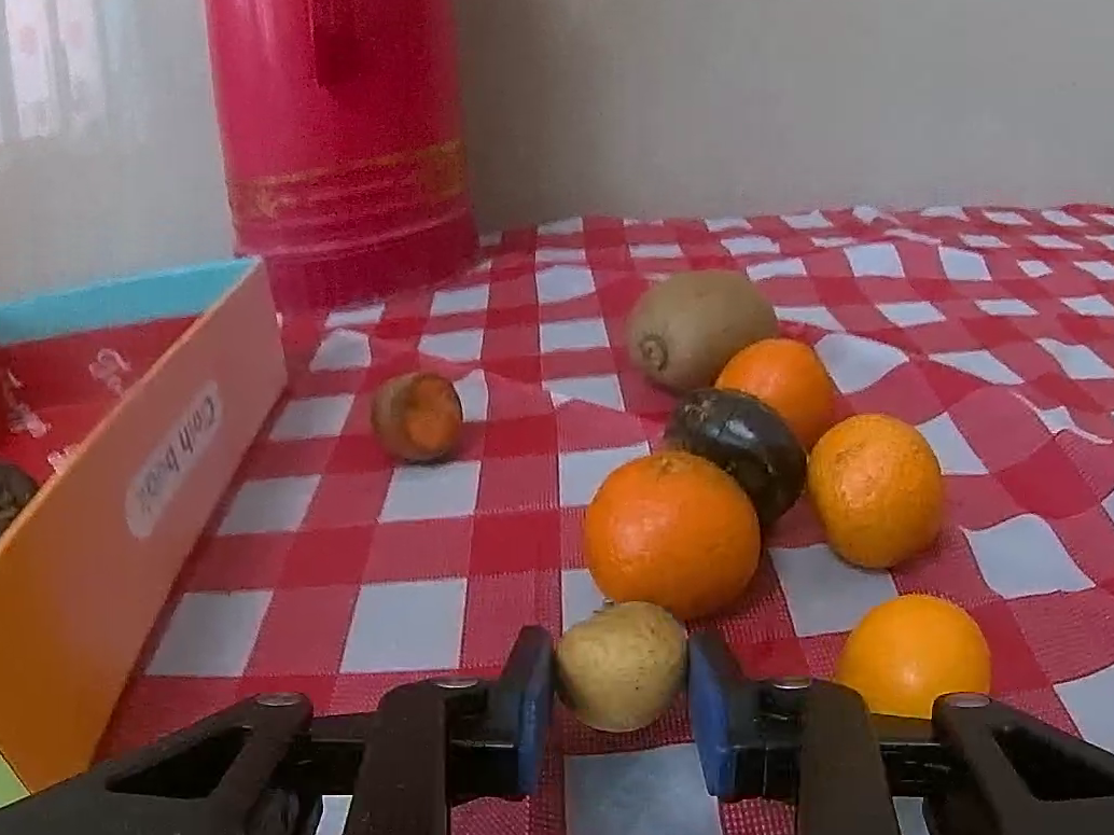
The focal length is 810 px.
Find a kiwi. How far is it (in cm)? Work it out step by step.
Pixel: (700, 325)
Opposite edges: (635, 369), (752, 283)
Apparent span = sqrt((752 - 635)^2 + (369 - 283)^2) = 145 px
True span ≈ 5.4 cm
Distance from the camera = focal length * true span / apparent span = 810 * 5.4 / 145 = 30.2 cm
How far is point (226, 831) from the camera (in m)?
0.063
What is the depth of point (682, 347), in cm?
27.8
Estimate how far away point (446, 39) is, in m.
0.402
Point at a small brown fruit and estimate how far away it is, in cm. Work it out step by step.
Pixel: (420, 416)
Opposite edges: (370, 418), (462, 418)
Apparent span = 462 - 370 = 92 px
True span ≈ 3.1 cm
Distance from the camera = focal length * true span / apparent span = 810 * 3.1 / 92 = 27.3 cm
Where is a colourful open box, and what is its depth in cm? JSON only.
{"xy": [82, 551], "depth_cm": 15.9}
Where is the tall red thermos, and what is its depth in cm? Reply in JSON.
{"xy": [330, 11], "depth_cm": 32.3}
